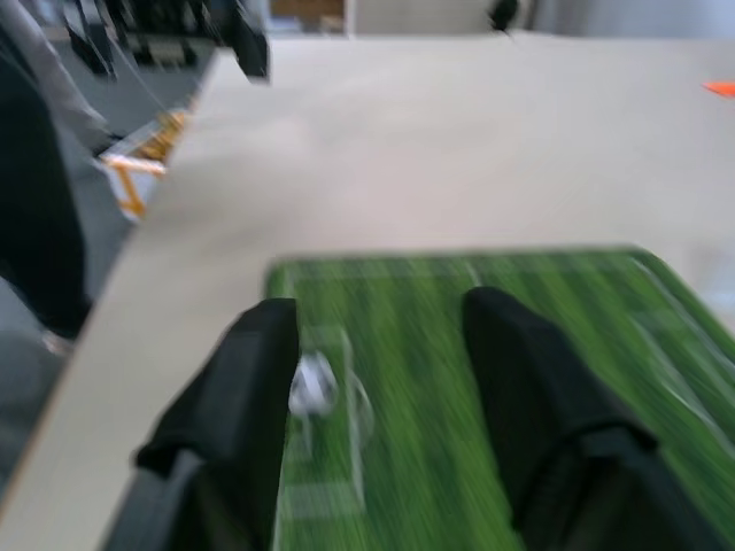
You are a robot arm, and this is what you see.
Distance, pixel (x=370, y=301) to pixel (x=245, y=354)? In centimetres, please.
17.9cm
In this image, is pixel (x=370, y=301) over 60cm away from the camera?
No
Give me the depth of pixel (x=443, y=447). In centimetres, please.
18.8cm
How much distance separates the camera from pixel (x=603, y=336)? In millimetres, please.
232mm
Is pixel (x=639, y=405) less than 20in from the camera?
Yes
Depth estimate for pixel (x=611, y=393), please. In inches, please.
2.6in
